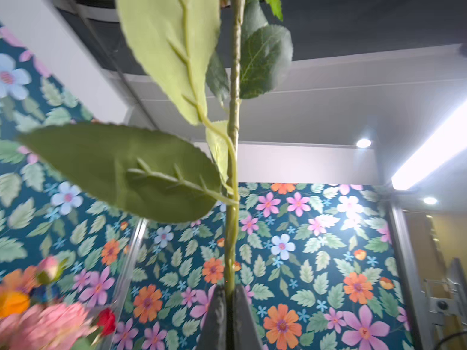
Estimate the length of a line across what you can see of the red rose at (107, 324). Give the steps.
Actual size ≈ 5.9 cm
Edge pixels: (101, 311), (111, 333)
Size in the image = sqrt((111 - 101)^2 + (333 - 311)^2) = 24 px
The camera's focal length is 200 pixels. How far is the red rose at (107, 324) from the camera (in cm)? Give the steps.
Depth = focal length * actual size / size in the image = 200 * 5.9 / 24 = 49.2 cm
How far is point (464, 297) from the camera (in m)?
0.520
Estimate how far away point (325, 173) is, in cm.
96.1
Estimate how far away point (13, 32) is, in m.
0.505
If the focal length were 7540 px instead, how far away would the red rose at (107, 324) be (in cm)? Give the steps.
Depth = focal length * actual size / size in the image = 7540 * 5.9 / 24 = 1853.6 cm
